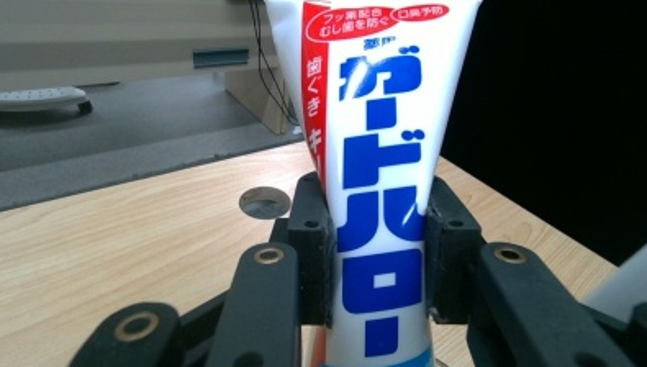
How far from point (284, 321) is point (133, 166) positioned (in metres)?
1.376

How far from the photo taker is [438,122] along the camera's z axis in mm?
82

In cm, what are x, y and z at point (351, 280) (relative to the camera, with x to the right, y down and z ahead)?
(0.7, 2.3, 8.4)

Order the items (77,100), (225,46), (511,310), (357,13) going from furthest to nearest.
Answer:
(77,100) → (225,46) → (357,13) → (511,310)

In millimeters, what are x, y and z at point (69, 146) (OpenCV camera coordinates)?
(-918, -133, 1297)

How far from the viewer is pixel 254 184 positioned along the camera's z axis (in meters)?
0.364

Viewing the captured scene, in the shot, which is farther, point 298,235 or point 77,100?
point 77,100

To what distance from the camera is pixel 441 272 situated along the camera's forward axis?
0.079 m

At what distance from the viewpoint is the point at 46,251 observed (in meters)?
0.267

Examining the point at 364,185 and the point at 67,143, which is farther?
the point at 67,143

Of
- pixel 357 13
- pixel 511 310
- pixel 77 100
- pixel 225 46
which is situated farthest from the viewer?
pixel 77 100

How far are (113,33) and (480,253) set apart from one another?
125.3 cm

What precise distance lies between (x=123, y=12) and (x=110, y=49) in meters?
0.119

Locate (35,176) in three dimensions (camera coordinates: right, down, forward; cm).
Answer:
(-92.3, -2.4, 115.1)

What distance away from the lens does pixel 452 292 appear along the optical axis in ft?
0.262

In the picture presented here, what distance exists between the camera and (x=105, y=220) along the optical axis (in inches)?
11.76

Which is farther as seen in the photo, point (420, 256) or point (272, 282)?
point (420, 256)

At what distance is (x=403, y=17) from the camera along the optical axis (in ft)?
0.254

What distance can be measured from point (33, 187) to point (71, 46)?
0.452 metres

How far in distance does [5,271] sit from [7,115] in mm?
1563

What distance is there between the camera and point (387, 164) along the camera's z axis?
0.272 ft

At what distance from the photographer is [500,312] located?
0.060 metres
